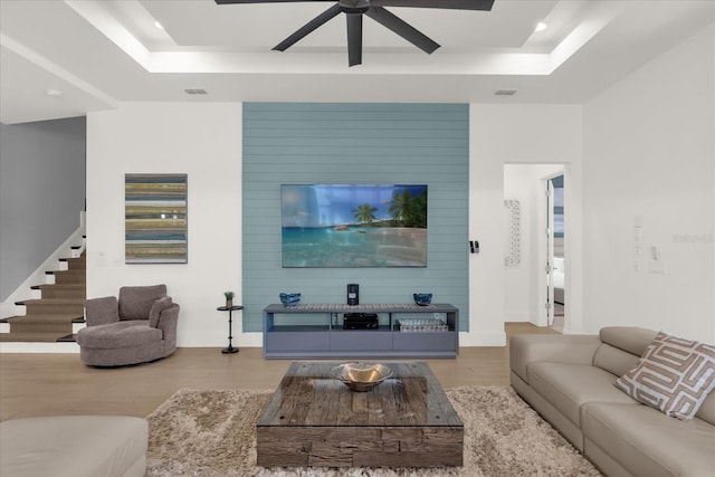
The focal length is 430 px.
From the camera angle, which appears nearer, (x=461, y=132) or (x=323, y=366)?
(x=323, y=366)

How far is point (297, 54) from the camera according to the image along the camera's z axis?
13.9 feet

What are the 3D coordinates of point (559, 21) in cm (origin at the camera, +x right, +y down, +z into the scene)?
(174, -187, 371)

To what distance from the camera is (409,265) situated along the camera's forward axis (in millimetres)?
5152

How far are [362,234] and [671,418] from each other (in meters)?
3.45

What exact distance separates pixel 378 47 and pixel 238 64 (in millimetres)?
1400

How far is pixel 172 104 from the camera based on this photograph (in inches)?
203

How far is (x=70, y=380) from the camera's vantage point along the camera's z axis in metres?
4.01

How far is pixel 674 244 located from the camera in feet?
11.9

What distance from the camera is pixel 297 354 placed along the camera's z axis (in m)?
4.71

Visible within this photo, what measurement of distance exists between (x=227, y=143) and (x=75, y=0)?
7.32 feet

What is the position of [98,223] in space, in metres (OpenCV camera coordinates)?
(-3.11, -0.17, 5.18)

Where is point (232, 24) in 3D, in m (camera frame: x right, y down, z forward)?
(-0.99, -1.71, 3.43)

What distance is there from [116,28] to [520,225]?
18.6 ft

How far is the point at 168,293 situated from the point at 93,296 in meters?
0.90

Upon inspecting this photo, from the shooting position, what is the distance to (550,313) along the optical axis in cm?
634

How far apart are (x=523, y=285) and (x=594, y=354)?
3.53 m

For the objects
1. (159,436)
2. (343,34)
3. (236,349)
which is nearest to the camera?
(159,436)

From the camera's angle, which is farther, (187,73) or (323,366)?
(187,73)

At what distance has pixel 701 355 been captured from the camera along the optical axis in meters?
2.30

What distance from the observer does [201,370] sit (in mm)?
4281

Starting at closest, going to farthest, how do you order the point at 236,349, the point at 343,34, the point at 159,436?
the point at 159,436 → the point at 343,34 → the point at 236,349
